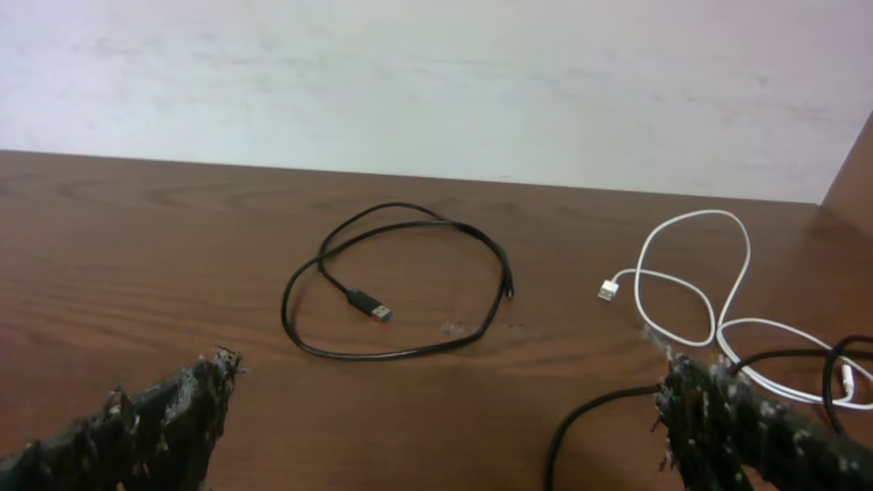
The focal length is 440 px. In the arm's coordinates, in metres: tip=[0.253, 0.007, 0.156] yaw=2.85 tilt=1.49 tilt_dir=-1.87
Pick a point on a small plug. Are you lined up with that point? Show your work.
Small plug: pixel (610, 287)
Spot straight below the gripper: below the image
Error right in the image ≈ 0.171 m
Error up in the image ≈ 0.277 m
Image right, in the arm's axes = (cos(yaw), sin(yaw)) = (cos(2.85), sin(2.85)) = (-0.958, 0.287)
Image up, in the arm's axes = (-sin(yaw), cos(yaw)) = (-0.287, -0.958)
Move = error right × image right + error up × image up = 0.171 × (-0.958, 0.287) + 0.277 × (-0.287, -0.958) = (-0.243, -0.216) m
Goal = tip + move = (0.253, 0.007) + (-0.243, -0.216) = (0.010, -0.209) m
Length of the move = √((-0.243)² + (-0.216)²) = 0.325 m
Lined up (within 0.02 m)? 0.325 ≥ 0.02, so no
